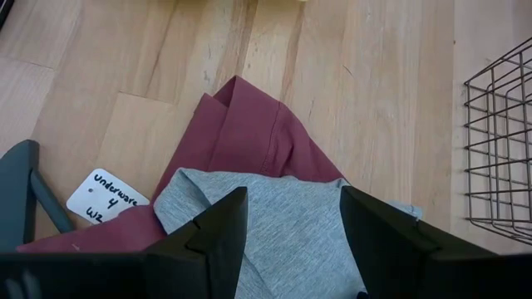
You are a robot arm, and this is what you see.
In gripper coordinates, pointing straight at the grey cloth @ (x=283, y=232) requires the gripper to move down.
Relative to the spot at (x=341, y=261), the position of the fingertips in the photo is higher.
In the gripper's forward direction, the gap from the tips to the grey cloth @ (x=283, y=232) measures 4.0 cm.
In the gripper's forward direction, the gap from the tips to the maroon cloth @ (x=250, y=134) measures 11.4 cm.
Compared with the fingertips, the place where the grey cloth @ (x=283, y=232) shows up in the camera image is lower.
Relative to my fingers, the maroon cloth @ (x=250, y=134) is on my left.
